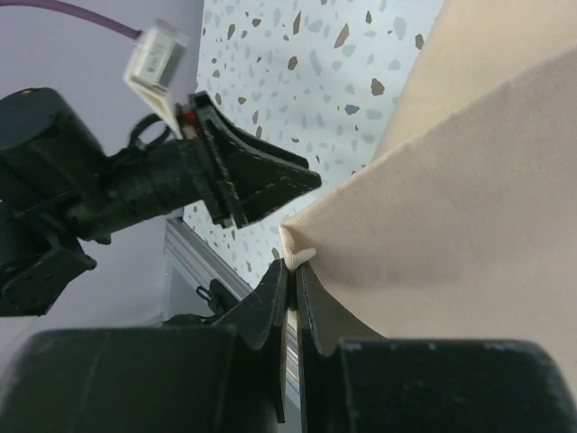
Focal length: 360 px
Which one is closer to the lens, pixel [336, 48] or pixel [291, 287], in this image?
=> pixel [291, 287]
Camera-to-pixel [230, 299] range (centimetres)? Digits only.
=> 66.1
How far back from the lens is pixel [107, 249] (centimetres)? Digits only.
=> 71.7
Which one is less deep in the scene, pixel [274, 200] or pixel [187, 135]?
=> pixel [187, 135]
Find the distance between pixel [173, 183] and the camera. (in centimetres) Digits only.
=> 27.8
